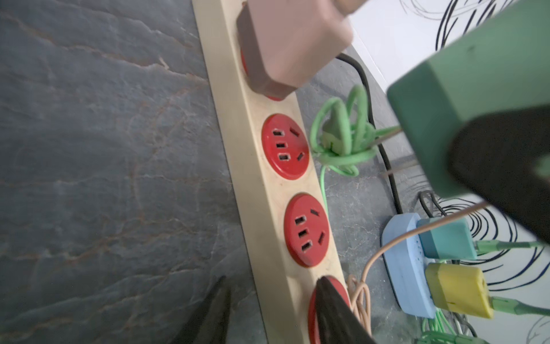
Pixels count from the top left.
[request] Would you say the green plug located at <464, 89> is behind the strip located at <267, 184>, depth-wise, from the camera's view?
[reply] Nope
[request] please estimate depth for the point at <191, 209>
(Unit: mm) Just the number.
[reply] 96
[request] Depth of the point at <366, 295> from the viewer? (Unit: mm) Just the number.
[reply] 157
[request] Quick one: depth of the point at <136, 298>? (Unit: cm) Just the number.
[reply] 7.5
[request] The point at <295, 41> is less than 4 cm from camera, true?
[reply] Nope
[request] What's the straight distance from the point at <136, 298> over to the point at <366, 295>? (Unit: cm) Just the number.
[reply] 16.1
